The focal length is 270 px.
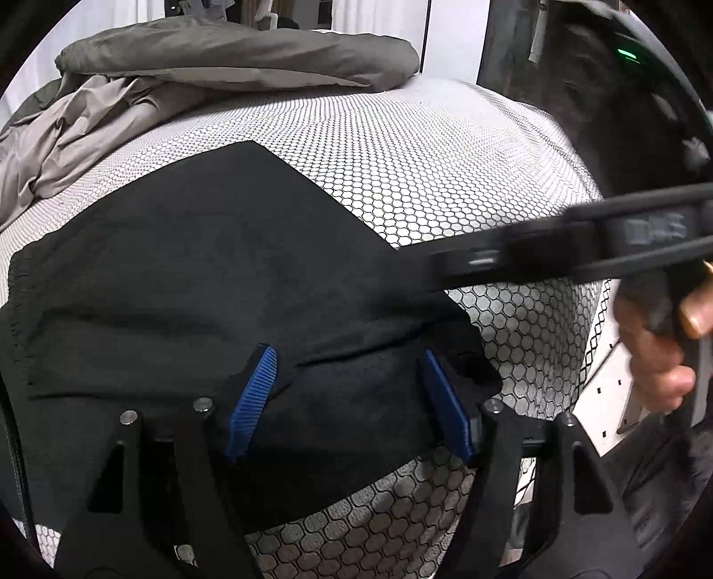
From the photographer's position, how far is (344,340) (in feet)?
0.459

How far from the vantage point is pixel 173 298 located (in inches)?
5.85

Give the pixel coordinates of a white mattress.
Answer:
[446,169]

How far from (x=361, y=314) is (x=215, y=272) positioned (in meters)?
0.098

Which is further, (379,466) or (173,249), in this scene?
(173,249)

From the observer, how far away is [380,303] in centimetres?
15.4

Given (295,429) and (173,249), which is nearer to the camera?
(295,429)

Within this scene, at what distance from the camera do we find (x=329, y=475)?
0.100 m

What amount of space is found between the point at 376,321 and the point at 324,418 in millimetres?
58

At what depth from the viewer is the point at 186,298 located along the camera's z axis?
150 millimetres

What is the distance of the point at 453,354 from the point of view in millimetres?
135

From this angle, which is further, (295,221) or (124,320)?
(295,221)

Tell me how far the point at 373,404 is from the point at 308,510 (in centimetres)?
6.0

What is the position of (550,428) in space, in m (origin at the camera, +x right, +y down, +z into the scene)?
(0.065, 0.045, 0.063)

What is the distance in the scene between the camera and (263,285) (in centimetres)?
16.1

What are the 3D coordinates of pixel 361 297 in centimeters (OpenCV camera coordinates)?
(0.6, 0.5, 15.6)

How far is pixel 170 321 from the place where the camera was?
0.137m

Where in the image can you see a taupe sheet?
[67,134]

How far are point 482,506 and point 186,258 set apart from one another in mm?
209
